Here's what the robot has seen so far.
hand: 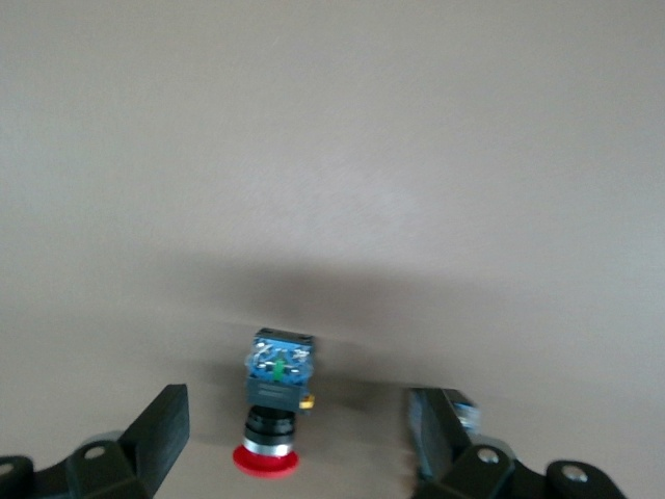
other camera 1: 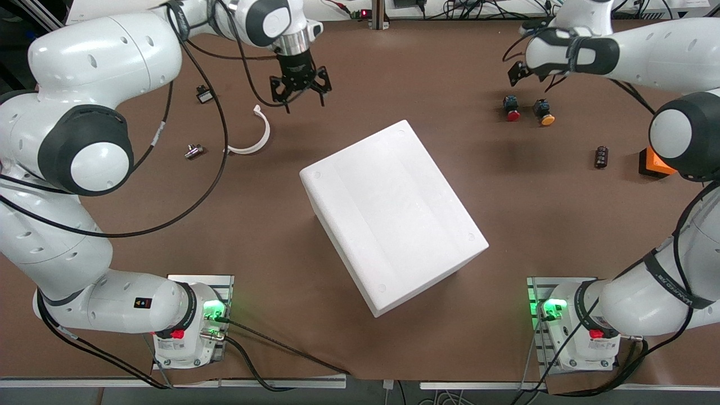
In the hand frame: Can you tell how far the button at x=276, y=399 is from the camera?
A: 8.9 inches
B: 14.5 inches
A
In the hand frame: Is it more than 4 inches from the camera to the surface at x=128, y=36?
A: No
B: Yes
B
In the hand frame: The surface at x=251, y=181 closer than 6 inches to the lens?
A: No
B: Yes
A
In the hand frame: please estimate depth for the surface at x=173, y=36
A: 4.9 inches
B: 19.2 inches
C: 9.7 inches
C
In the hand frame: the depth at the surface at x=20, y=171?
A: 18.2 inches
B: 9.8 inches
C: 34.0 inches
B
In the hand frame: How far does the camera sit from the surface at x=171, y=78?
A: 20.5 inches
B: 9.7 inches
B
